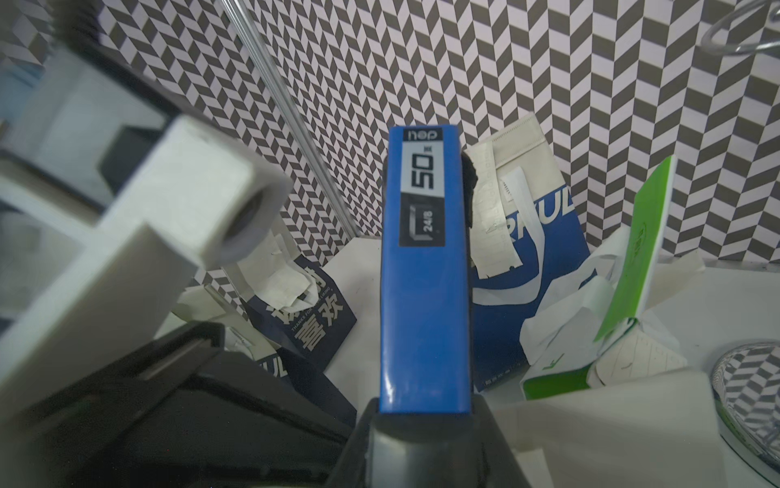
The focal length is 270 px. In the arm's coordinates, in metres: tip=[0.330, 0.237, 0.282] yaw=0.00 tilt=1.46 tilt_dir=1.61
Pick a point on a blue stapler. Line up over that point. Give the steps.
Blue stapler: pixel (424, 274)
Spot straight below the gripper: (420, 410)
Gap right in the image ≈ 0.015 m
Gap up in the image ≈ 0.009 m
Image right, in the arm's axes = (cos(yaw), sin(yaw)) = (cos(0.00), sin(0.00)) = (1.000, 0.000)
Image up, in the arm's axes = (-sin(yaw), cos(yaw)) = (0.000, 1.000)
Move = gap right * image right + gap up * image up = 0.015 * (1.000, 0.000) + 0.009 * (0.000, 1.000) = (0.015, 0.009) m
Goal = tip + move = (0.330, 0.237) + (0.015, 0.009) = (0.345, 0.246) m
Distance to move = sqrt(0.015^2 + 0.009^2) = 0.017 m
Already lined up (within 0.02 m)? 0.017 < 0.02, so yes
